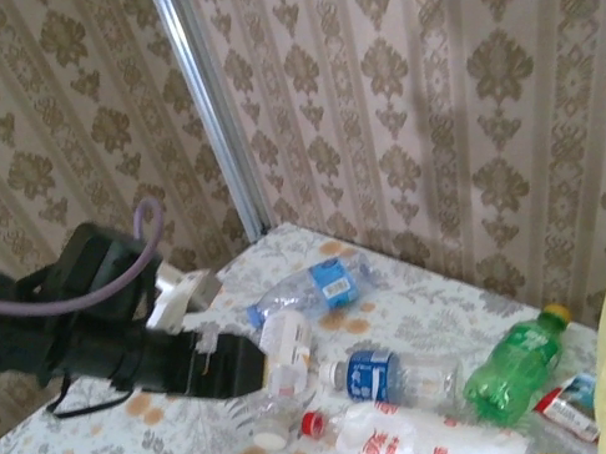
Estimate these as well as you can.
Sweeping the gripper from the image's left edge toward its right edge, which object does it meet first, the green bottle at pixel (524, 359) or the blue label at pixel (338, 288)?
The blue label.
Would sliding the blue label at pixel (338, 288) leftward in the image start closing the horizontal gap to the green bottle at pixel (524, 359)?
No.
